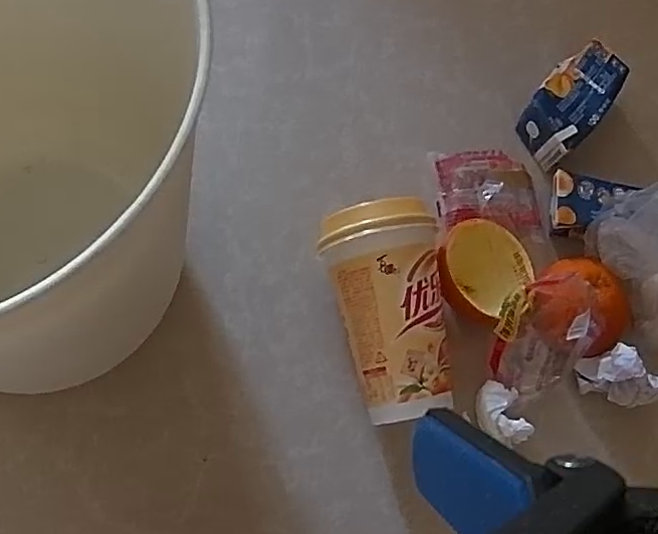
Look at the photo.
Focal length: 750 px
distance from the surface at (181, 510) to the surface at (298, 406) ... 4.3 in
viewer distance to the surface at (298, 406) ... 20.4 in
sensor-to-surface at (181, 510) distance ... 18.9 in
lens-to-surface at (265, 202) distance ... 22.0 in
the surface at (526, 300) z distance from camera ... 20.1 in
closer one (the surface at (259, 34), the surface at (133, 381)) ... The surface at (133, 381)
